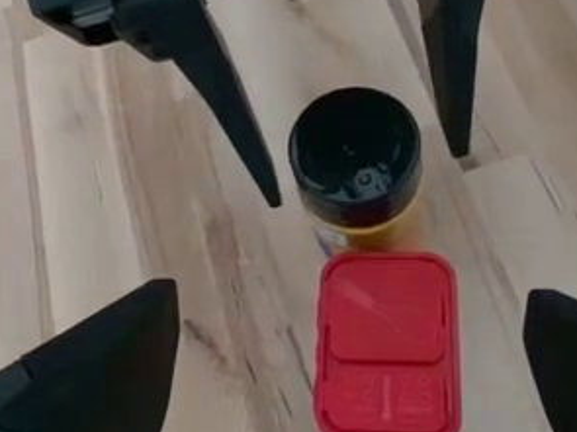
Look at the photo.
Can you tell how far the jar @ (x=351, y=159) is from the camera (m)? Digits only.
0.21
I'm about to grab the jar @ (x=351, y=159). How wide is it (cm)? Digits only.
4
